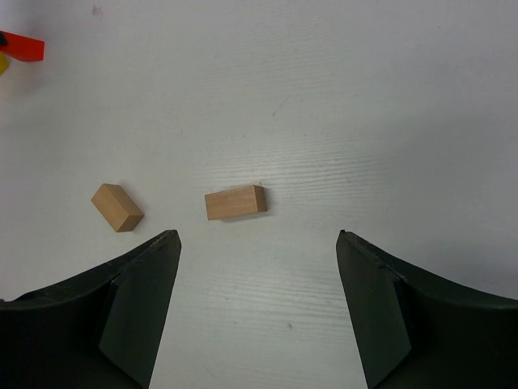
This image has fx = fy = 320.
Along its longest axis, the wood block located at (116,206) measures two inches.
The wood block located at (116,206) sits thirteen inches from the camera.
